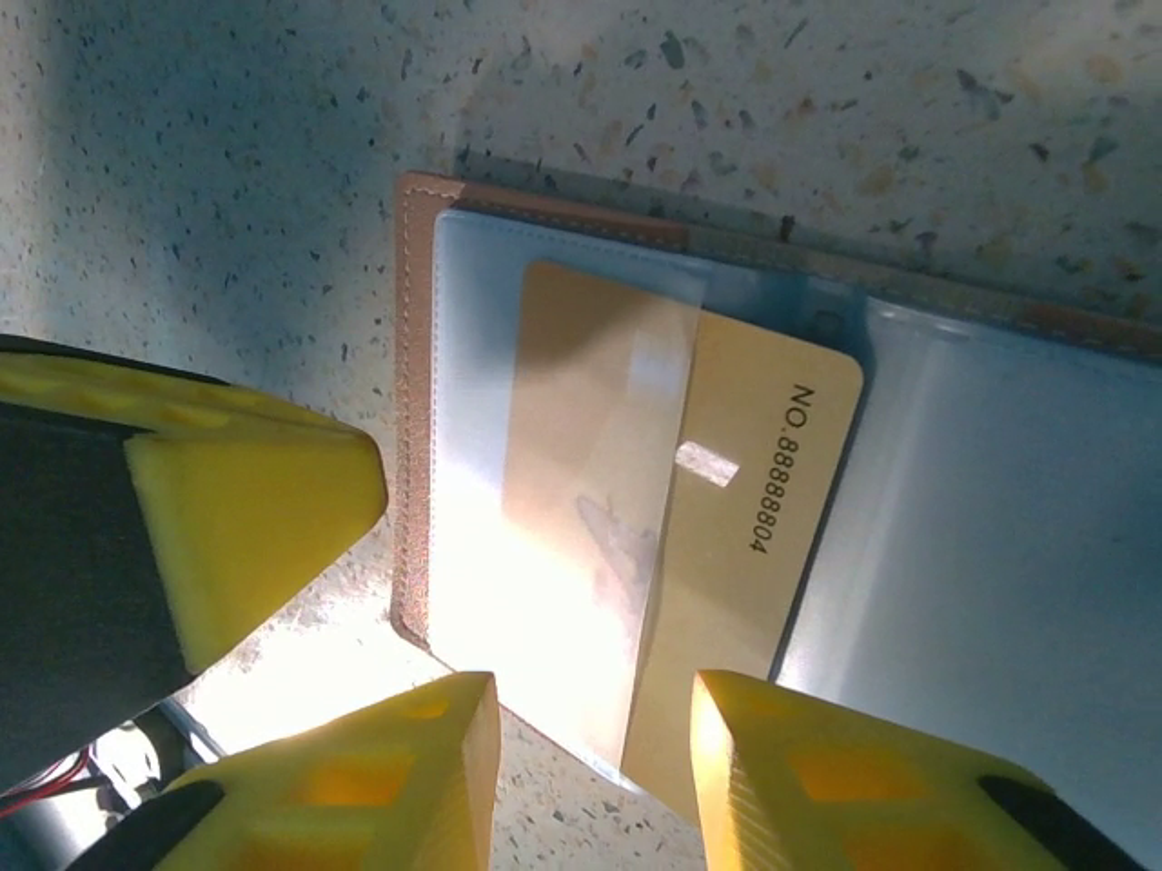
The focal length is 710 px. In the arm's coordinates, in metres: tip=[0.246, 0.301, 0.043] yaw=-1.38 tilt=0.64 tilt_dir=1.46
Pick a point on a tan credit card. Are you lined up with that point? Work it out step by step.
Tan credit card: at (681, 547)
Where the gripper would land, going straight down: (694, 616)
Gap right in the picture ≈ -0.003 m
Gap up in the picture ≈ 0.012 m
Picture right, in the arm's axes = (cos(yaw), sin(yaw)) = (cos(-1.38), sin(-1.38)) = (0.190, -0.982)
Picture up, in the arm's axes = (-sin(yaw), cos(yaw)) = (0.982, 0.190)
Move = gap right · picture right + gap up · picture up = -0.003 · (0.190, -0.982) + 0.012 · (0.982, 0.190) = (0.011, 0.005) m
Target = tip + move = (0.246, 0.301) + (0.011, 0.005) = (0.257, 0.306) m
Distance to move = √(0.011² + 0.005²) = 0.012 m
Lined up (within 0.02 m)? 0.012 < 0.02, so yes
